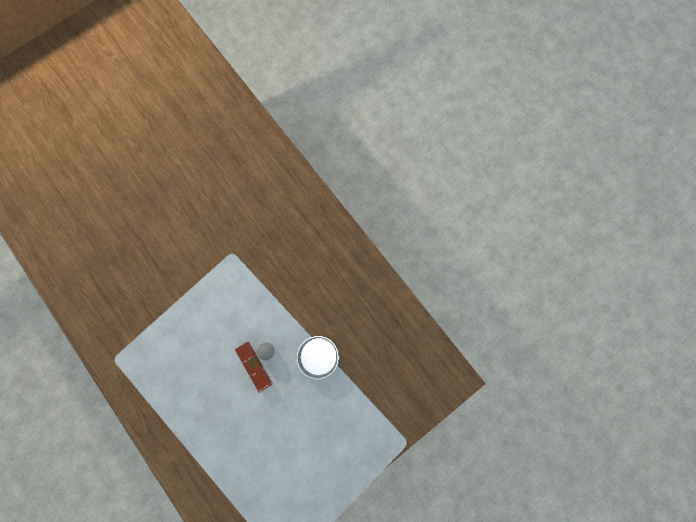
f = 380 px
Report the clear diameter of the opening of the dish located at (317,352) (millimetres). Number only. 98
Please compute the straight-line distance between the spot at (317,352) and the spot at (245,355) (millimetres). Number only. 174
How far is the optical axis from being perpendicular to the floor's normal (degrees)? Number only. 80
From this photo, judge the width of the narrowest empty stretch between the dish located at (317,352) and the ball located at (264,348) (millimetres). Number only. 57
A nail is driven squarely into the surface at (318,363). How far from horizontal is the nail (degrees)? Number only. 90
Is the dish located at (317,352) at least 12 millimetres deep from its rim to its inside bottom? Yes.
